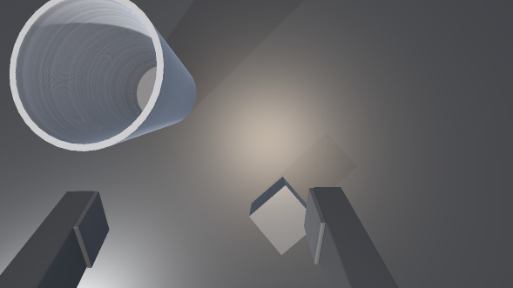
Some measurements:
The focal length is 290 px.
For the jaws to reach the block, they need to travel 0.04 m right, 0.07 m down and 0.06 m forward.
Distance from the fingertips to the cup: 0.13 m.
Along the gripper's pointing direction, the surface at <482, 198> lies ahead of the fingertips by 0.08 m.
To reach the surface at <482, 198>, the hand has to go right.
